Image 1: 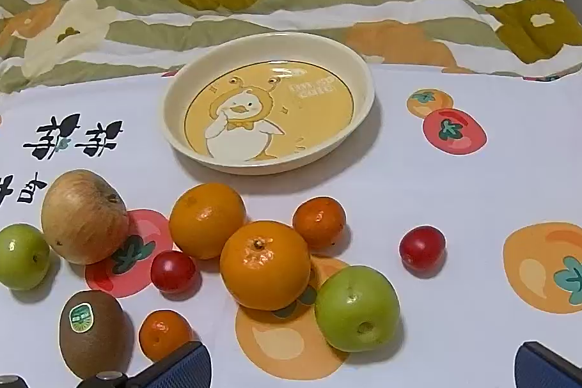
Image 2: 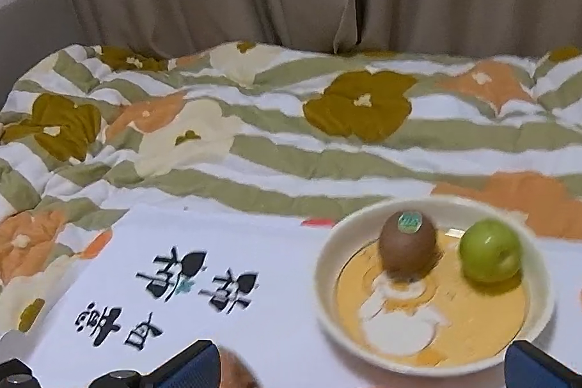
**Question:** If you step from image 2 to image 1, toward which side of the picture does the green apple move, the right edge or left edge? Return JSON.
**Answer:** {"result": "left edge"}

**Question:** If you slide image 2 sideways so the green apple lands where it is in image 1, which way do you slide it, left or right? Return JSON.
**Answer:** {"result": "left"}

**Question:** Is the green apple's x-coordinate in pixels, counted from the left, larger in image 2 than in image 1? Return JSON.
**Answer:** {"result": "yes"}

